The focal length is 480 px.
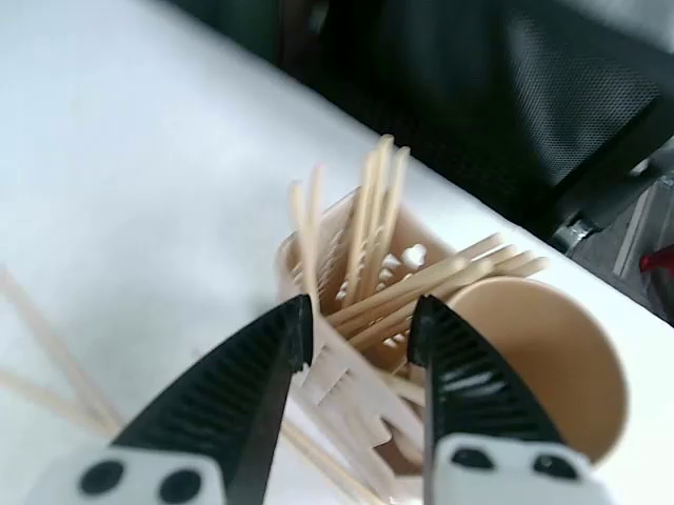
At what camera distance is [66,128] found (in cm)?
44.6

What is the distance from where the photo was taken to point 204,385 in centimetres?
9.9

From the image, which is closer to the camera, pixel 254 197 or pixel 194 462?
pixel 194 462

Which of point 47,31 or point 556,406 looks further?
point 47,31

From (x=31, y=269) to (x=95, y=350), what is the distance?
8.6 centimetres

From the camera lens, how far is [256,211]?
431 millimetres

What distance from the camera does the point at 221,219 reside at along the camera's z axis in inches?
16.55

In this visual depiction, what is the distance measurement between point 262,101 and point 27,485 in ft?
1.25

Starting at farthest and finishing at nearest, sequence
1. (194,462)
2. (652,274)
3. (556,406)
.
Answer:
1. (652,274)
2. (556,406)
3. (194,462)

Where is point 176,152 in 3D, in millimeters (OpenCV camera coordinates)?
(-146, -88, 453)

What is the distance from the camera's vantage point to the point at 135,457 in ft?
0.25

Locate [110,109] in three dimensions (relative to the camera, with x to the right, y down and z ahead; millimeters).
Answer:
(-214, -131, 465)

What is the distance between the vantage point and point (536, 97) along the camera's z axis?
1.581ft

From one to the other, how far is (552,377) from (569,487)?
0.15 meters

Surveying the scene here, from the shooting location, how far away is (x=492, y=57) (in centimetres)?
48.9

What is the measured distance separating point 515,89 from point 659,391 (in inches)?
12.09

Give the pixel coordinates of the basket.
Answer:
(339, 382)

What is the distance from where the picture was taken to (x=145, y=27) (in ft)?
1.71
